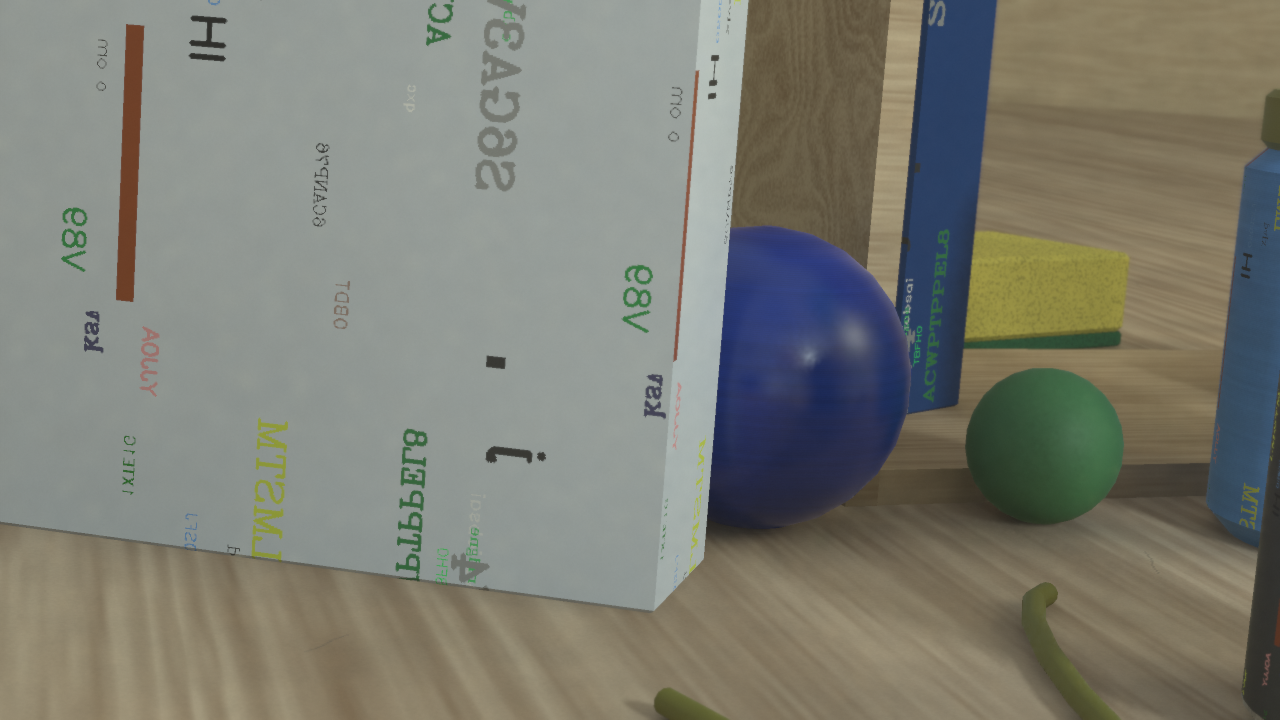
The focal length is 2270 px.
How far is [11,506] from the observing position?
1.640 feet

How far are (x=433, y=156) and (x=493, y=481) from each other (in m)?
0.068

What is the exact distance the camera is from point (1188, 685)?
446 mm

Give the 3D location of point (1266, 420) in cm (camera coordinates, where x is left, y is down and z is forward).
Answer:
(-15.4, 1.5, 56.0)

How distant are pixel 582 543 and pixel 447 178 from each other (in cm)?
8.0

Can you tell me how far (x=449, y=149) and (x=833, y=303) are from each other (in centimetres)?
10.5

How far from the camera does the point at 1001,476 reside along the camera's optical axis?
56.6cm

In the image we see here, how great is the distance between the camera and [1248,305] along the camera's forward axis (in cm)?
56.7

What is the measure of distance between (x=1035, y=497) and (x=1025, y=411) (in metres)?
0.022

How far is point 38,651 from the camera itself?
413mm

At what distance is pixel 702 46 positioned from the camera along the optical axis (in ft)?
1.490

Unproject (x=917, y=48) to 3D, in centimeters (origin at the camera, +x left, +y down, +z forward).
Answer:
(-6.9, -7.8, 56.9)

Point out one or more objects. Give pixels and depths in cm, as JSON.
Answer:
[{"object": "ball", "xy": [1044, 445], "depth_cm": 56.0}]

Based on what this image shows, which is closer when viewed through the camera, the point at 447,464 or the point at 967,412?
the point at 447,464

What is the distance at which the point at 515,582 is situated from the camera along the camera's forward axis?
474 mm

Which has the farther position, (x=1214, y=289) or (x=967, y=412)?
(x=1214, y=289)

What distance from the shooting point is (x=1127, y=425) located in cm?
68.2

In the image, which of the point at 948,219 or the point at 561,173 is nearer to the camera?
the point at 561,173
